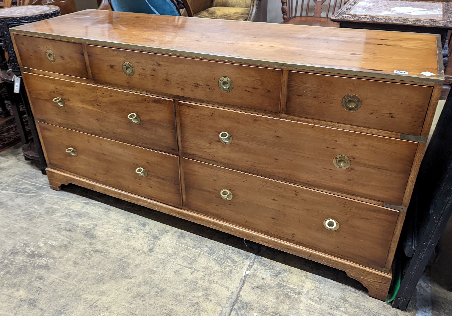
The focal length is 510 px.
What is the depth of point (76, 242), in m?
2.032
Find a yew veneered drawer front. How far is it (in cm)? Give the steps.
Pixel: (298, 151)
Edges: (181, 127), (409, 173)
Size in the image = √((409 - 181)² + (173 - 127)²) = 233 px
True size ≈ 76.7 cm
Distance from the camera = focal length · true size / size in the image = 510 · 76.7 / 233 = 167.9 cm
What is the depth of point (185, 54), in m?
1.696
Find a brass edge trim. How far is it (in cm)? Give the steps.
Pixel: (240, 58)
Edges: (9, 30), (443, 80)
Size in the image = √((443 - 9)² + (80 - 30)²) = 437 px
True size ≈ 134.2 cm
Distance from the camera = focal length · true size / size in the image = 510 · 134.2 / 437 = 156.6 cm
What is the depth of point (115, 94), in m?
1.911
